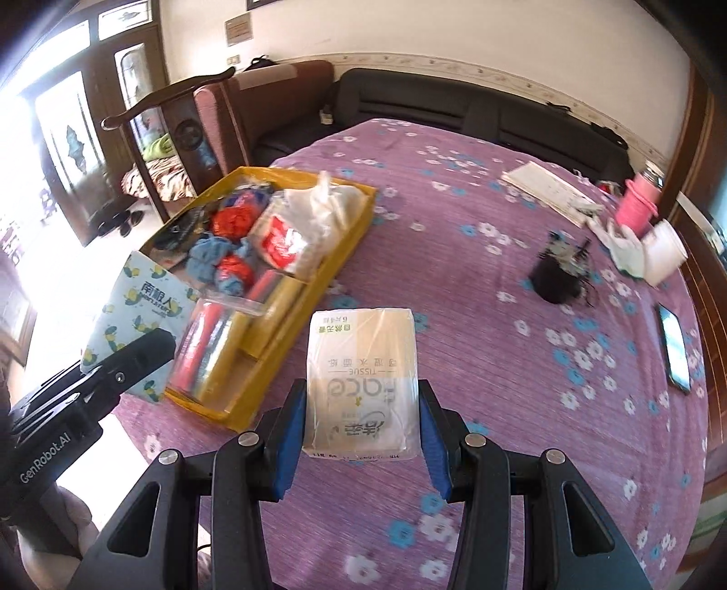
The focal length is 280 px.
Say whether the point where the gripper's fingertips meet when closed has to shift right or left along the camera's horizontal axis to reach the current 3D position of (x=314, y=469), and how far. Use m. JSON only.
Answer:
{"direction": "left", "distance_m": 0.034}

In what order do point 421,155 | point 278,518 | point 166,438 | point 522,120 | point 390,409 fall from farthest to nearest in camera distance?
point 522,120, point 421,155, point 166,438, point 278,518, point 390,409

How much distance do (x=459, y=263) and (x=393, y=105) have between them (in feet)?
4.801

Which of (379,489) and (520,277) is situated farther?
(520,277)

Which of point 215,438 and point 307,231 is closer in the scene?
point 215,438

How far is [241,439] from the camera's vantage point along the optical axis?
0.075m

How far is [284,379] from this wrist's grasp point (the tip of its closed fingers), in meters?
0.116

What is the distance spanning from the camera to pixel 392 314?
122 mm

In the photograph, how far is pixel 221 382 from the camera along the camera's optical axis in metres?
0.199

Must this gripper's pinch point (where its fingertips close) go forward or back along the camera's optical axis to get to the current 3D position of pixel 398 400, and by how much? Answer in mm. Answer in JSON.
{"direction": "back", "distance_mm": 26}

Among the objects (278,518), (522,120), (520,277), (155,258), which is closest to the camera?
(278,518)

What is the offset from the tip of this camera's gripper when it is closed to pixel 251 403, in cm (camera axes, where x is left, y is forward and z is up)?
(8.1, 5.9, -3.0)

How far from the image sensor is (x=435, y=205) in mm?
378

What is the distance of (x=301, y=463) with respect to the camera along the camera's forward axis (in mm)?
183

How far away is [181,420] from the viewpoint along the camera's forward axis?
0.613 feet

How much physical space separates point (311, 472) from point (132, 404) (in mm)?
184

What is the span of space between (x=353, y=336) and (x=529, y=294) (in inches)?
10.39

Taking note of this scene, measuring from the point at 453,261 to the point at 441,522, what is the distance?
267 millimetres

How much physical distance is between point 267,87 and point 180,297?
59.96 inches

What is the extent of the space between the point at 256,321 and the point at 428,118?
1.536 meters

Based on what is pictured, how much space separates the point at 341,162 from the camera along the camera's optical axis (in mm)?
465

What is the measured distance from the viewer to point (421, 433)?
9.6cm

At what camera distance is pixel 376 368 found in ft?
0.359

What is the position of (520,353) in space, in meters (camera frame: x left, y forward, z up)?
(-0.157, 0.237, -0.039)

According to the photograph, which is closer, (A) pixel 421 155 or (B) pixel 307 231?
(B) pixel 307 231

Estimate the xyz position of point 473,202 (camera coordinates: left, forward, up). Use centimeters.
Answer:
(-18.0, 38.9, 17.5)

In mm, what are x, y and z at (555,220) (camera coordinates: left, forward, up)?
(-341, 379, 162)
